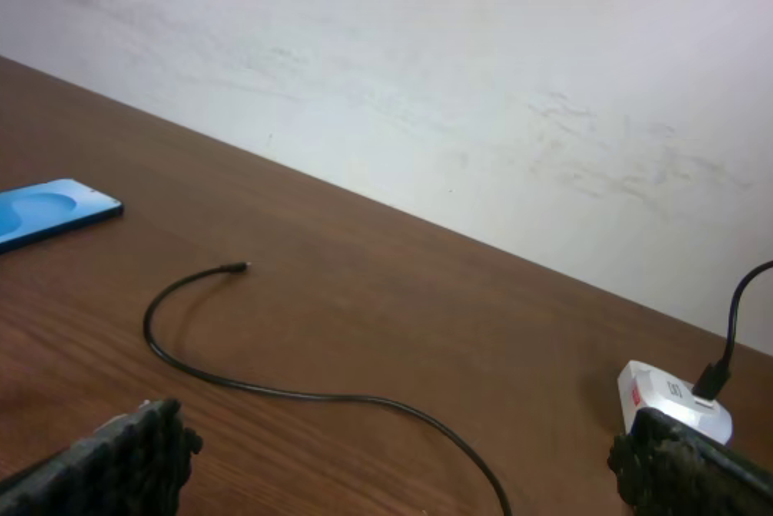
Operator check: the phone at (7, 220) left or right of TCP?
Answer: Left
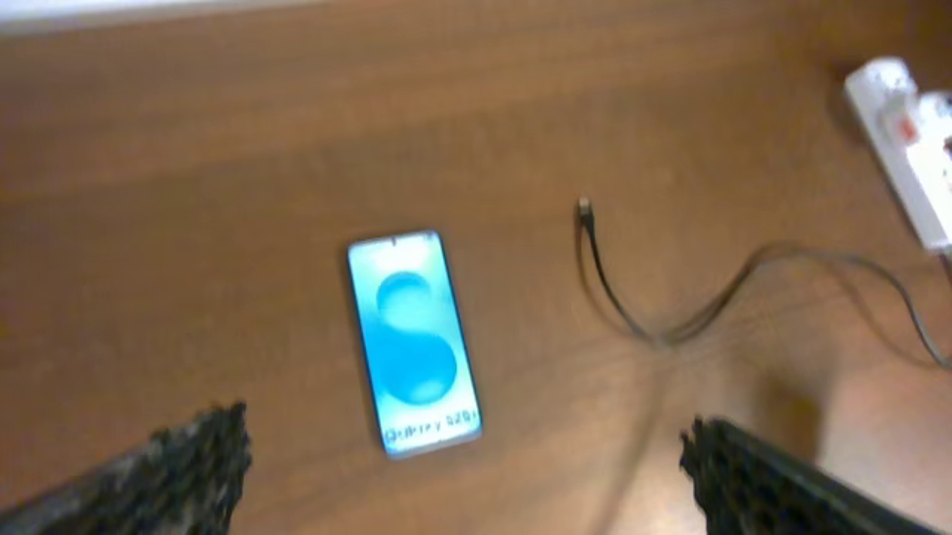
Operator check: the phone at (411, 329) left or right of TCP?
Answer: Left
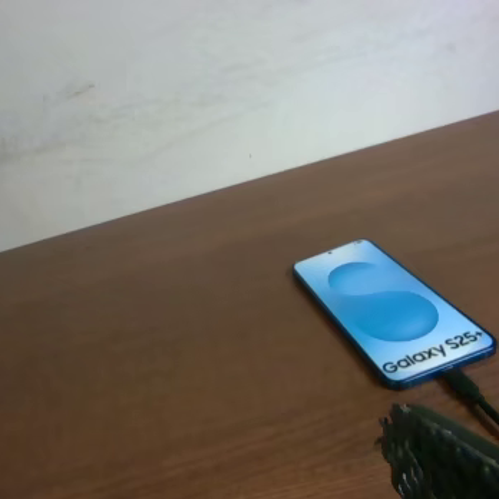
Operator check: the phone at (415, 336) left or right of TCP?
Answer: Right
